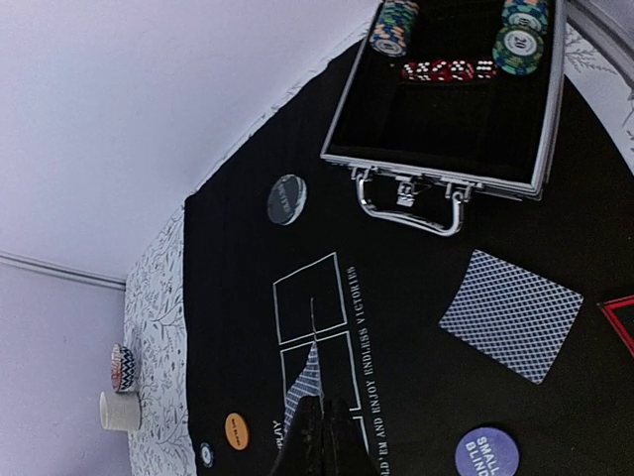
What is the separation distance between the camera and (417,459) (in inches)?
8.29

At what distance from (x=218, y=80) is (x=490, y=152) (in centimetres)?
37.7

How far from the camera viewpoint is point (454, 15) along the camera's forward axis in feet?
0.850

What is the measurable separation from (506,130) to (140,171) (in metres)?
0.581

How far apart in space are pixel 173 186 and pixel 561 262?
63.0 centimetres

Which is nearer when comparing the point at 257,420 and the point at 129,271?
the point at 257,420

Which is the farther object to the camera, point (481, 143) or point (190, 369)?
point (190, 369)

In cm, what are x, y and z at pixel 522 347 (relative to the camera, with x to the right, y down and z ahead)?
(13.2, 7.2, 18.4)

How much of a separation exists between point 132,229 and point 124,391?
387mm

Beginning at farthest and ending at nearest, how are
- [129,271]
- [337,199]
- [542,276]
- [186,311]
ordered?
[129,271] → [186,311] → [337,199] → [542,276]

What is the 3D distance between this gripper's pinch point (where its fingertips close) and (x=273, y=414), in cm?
27.9

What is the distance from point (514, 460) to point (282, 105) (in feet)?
1.598

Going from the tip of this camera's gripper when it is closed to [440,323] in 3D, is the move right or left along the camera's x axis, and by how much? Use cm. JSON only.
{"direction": "right", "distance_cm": 8.7}

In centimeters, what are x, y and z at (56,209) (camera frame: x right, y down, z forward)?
(-57.8, -5.8, 58.8)

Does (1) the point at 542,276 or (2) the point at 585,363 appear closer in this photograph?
(2) the point at 585,363

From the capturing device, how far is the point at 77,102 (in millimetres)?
393

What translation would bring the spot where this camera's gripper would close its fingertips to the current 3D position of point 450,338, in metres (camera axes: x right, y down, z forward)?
(0.093, 0.021, 0.130)

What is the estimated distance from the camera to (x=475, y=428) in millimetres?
189

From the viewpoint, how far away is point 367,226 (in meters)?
0.304

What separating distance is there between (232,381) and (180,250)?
12.15 inches

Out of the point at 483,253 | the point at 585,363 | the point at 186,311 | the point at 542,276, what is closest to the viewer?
the point at 585,363

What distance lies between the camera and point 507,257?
207mm

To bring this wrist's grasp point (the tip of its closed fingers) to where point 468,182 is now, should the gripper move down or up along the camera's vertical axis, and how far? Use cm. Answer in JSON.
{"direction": "up", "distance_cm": 8.8}

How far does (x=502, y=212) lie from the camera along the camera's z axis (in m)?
0.216

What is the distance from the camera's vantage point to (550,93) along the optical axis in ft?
0.578

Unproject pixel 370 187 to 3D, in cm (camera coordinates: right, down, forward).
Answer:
(4.8, -4.4, 30.6)

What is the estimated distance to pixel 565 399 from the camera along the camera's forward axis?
0.154 meters
